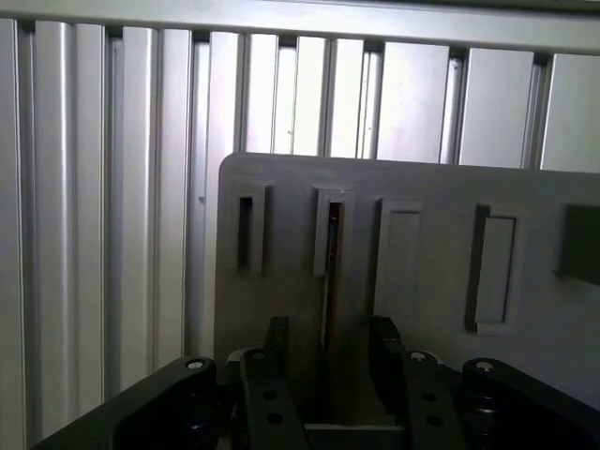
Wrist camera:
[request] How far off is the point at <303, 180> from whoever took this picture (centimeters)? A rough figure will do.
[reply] About 16 cm from the camera.
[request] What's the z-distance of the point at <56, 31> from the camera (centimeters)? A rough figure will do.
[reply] Approximately 17 cm.
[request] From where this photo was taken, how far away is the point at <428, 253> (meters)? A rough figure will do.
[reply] The point at <428, 253> sits about 0.17 m away.
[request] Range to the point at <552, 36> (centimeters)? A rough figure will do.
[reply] Estimated at 17 cm.
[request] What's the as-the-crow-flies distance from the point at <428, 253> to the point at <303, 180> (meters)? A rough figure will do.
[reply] Around 0.07 m.
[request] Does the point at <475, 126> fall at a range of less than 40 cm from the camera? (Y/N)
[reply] Y
